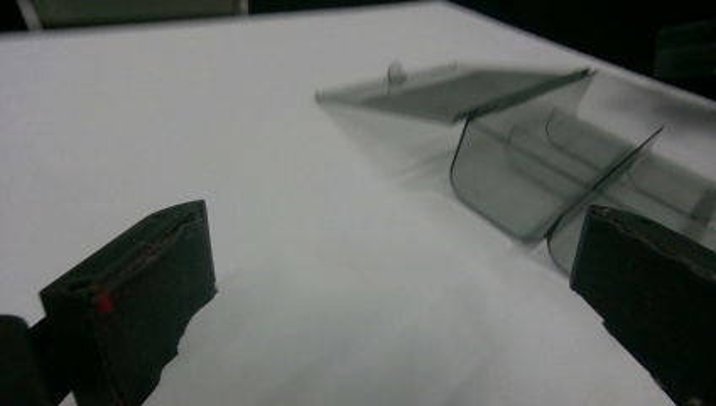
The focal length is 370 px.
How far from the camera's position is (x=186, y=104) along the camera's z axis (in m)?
0.238

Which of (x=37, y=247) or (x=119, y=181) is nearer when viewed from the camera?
(x=37, y=247)

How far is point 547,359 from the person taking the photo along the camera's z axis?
5.46 inches

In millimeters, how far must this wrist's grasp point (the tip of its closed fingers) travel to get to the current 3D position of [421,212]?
82

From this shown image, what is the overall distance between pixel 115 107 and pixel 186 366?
18.0 cm

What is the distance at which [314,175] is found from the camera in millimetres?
201

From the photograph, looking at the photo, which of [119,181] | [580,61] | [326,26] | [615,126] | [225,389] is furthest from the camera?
[580,61]

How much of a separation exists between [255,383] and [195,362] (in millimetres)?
21

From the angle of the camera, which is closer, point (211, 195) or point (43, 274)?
point (43, 274)

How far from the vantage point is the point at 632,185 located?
0.245m

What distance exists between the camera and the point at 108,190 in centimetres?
17.1

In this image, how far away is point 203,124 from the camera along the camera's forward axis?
22.3cm

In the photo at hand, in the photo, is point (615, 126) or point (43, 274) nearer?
point (43, 274)

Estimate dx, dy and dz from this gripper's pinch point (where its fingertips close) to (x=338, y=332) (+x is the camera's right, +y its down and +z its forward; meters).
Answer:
(-0.017, 0.040, 0.021)

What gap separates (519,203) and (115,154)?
0.221m

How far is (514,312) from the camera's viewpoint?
15.3cm

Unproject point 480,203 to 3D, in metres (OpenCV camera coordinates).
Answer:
(0.067, 0.000, 0.202)

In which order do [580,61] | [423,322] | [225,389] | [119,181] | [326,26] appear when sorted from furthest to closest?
[580,61] → [326,26] → [119,181] → [423,322] → [225,389]

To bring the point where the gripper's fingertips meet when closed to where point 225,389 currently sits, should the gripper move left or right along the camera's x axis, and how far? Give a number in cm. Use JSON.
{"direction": "left", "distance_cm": 5.1}

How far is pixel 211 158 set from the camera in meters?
0.200

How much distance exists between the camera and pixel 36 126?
0.199 m

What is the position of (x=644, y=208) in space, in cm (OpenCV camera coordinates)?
(17.7, 0.3, 22.5)

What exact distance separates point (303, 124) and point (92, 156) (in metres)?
0.117

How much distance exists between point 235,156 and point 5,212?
99mm

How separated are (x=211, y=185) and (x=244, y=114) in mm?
74

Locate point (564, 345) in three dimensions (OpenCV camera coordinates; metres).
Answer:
(0.082, 0.056, 0.144)

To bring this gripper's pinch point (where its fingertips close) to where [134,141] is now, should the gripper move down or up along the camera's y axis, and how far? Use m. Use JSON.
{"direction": "up", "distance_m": 0.042}
